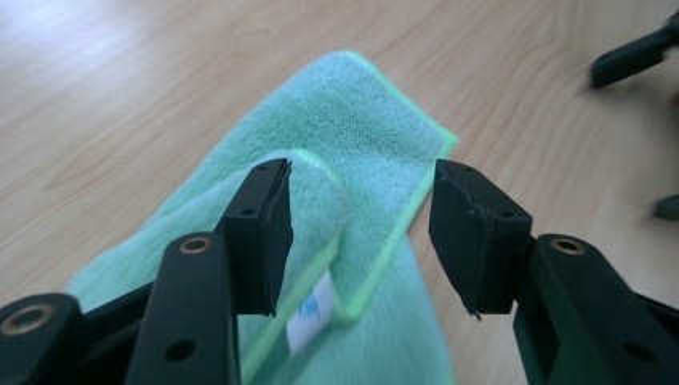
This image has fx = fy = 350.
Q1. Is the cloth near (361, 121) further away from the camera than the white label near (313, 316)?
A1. Yep

